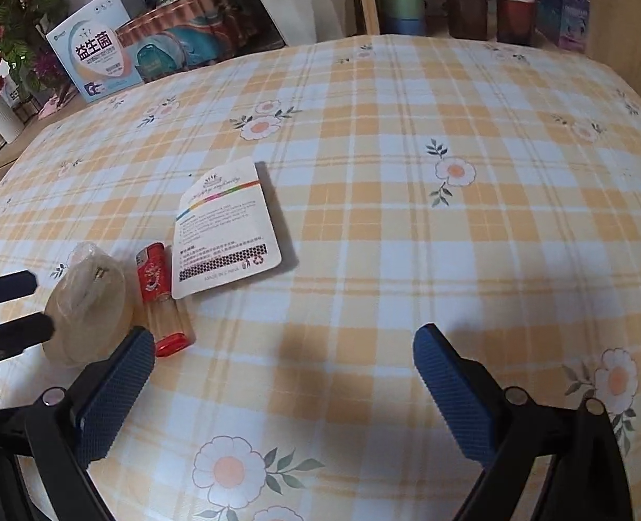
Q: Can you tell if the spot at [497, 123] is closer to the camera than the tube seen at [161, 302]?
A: No.
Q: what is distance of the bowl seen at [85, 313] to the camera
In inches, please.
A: ~6.9 in.
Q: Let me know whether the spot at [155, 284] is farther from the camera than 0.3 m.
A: No.
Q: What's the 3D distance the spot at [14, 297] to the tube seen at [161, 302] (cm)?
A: ~11.9 cm.
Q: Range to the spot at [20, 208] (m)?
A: ~0.323 m.
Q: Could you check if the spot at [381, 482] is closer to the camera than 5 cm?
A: No.
